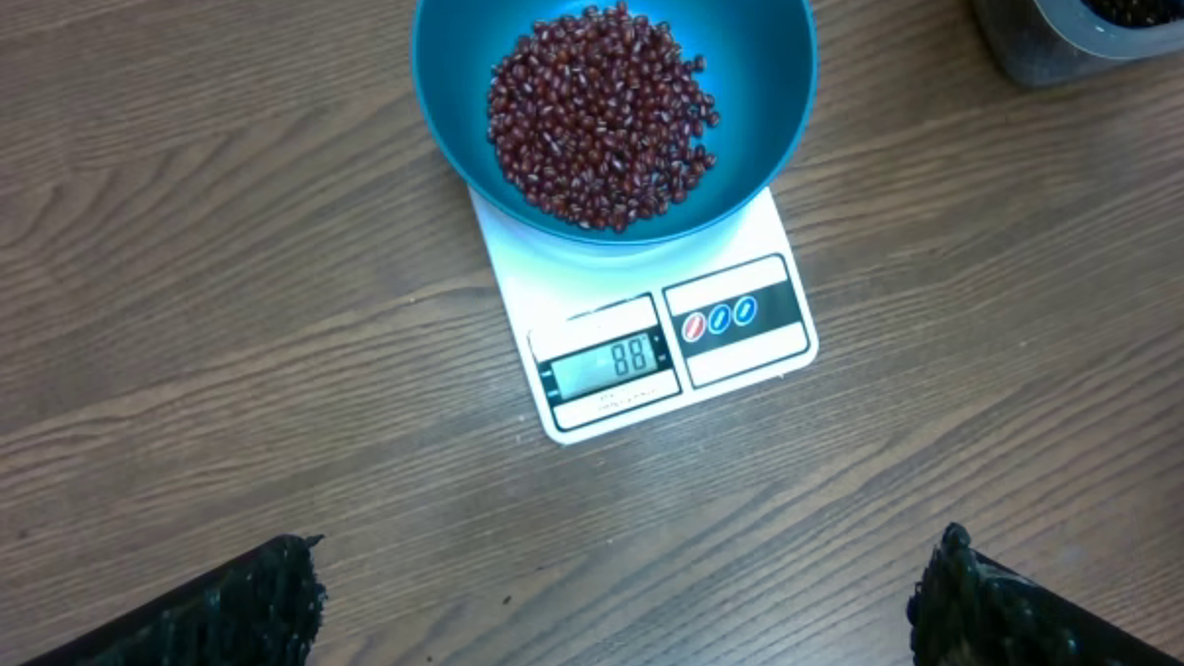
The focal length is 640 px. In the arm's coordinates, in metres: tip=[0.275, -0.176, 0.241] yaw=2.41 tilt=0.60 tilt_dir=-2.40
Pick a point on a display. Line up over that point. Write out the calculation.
Display: at (617, 360)
Where the gripper would land: (594, 478)
Gap right in the picture: about 0.010 m
Gap up in the picture: about 0.062 m
Picture right, in the arm's axes = (cos(yaw), sin(yaw)) = (cos(2.41), sin(2.41)) = (-0.744, 0.668)
Picture up, in the arm's axes = (-sin(yaw), cos(yaw)) = (-0.668, -0.744)
Move = gap right * picture right + gap up * picture up = 0.010 * (-0.744, 0.668) + 0.062 * (-0.668, -0.744) = (-0.049, -0.039) m
New position = tip + move = (0.275, -0.176) + (-0.049, -0.039) = (0.226, -0.215) m
Length of the move = sqrt((-0.049)^2 + (-0.039)^2) = 0.063 m
Lined up to begin with (within 0.02 m)? 0.063 >= 0.02, so no
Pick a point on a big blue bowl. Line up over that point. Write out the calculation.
Big blue bowl: at (749, 30)
Where the gripper would land: (594, 478)
Gap right in the picture: about 0.068 m
Gap up in the picture: about 0.213 m
Picture right, in the arm's axes = (cos(yaw), sin(yaw)) = (cos(2.41), sin(2.41)) = (-0.744, 0.668)
Picture up, in the arm's axes = (-sin(yaw), cos(yaw)) = (-0.668, -0.744)
Move = gap right * picture right + gap up * picture up = 0.068 * (-0.744, 0.668) + 0.213 * (-0.668, -0.744) = (-0.193, -0.113) m
New position = tip + move = (0.275, -0.176) + (-0.193, -0.113) = (0.082, -0.289) m
Length of the move = sqrt((-0.193)^2 + (-0.113)^2) = 0.224 m
Lined up to begin with (within 0.02 m)? 0.224 >= 0.02, so no
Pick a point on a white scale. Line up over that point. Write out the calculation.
White scale: at (660, 325)
Where the gripper would land: (594, 478)
Gap right in the picture: about 0.033 m
Gap up in the picture: about 0.080 m
Picture right, in the arm's axes = (cos(yaw), sin(yaw)) = (cos(2.41), sin(2.41)) = (-0.744, 0.668)
Picture up, in the arm's axes = (-sin(yaw), cos(yaw)) = (-0.668, -0.744)
Move = gap right * picture right + gap up * picture up = 0.033 * (-0.744, 0.668) + 0.080 * (-0.668, -0.744) = (-0.078, -0.037) m
New position = tip + move = (0.275, -0.176) + (-0.078, -0.037) = (0.197, -0.213) m
Length of the move = sqrt((-0.078)^2 + (-0.037)^2) = 0.086 m
Lined up to begin with (within 0.02 m)? 0.086 >= 0.02, so no
